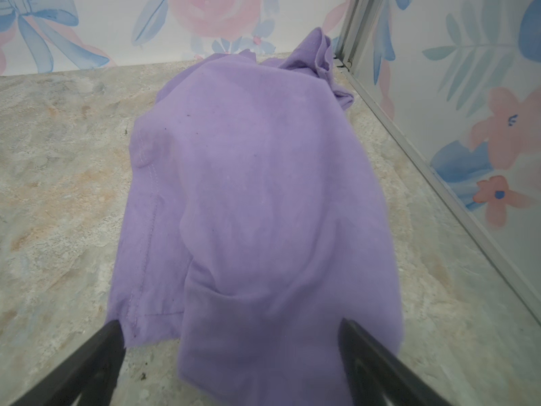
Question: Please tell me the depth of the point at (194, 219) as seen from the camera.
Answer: 13.6 centimetres

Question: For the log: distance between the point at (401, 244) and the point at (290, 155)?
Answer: 12.5 centimetres

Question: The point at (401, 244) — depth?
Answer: 20.9 centimetres

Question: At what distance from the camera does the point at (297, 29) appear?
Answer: 40.2 centimetres

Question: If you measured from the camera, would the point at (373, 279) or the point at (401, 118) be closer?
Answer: the point at (373, 279)

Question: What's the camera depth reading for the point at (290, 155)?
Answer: 15.6 centimetres

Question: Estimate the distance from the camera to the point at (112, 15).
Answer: 30.5 centimetres

